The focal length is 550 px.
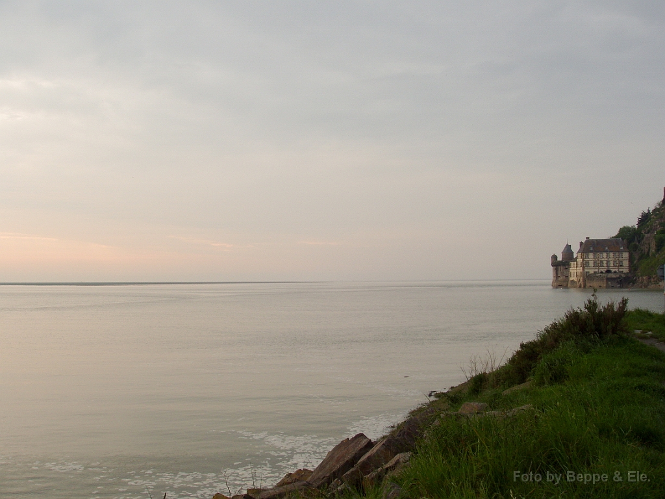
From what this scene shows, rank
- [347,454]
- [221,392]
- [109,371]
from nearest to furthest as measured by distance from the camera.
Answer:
[347,454] < [221,392] < [109,371]

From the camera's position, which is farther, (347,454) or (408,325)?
(408,325)

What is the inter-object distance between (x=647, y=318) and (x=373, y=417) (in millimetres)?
14300

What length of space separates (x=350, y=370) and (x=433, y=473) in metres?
17.8

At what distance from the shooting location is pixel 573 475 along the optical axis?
5191 mm

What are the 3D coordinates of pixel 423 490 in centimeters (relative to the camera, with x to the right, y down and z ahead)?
(88, 233, 528)

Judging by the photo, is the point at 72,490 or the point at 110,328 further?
the point at 110,328

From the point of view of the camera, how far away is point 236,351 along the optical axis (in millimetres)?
29828

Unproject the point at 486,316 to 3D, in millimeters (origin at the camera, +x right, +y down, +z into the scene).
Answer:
(14497, 6318, 51375)

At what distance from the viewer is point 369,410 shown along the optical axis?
1583cm

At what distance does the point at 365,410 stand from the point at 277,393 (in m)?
3.81

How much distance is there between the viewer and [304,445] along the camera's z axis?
494 inches

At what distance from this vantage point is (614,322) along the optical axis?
13773 mm

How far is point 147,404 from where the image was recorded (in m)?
16.8

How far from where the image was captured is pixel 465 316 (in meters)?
53.0

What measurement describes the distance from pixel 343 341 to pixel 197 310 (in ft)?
131

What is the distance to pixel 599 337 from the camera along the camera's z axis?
13.4 meters

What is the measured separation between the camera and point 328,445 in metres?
12.5

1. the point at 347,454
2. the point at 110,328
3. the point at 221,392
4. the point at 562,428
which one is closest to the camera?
the point at 562,428

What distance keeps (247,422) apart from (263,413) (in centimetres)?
101

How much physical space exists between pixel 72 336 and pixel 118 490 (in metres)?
31.5

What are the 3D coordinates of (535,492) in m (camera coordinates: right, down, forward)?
(1.85, 2.22, 4.98)

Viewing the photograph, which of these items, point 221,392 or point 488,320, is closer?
point 221,392
